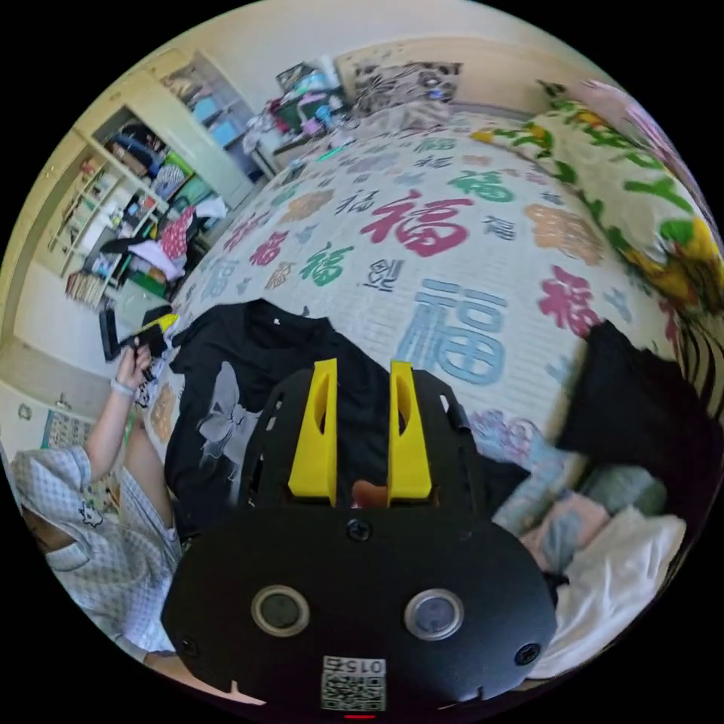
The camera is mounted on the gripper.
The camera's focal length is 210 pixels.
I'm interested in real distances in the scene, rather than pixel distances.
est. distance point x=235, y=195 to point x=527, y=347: 279 cm
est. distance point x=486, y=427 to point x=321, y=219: 55 cm
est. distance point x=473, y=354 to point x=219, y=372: 47 cm
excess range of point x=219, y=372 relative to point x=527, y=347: 17 cm
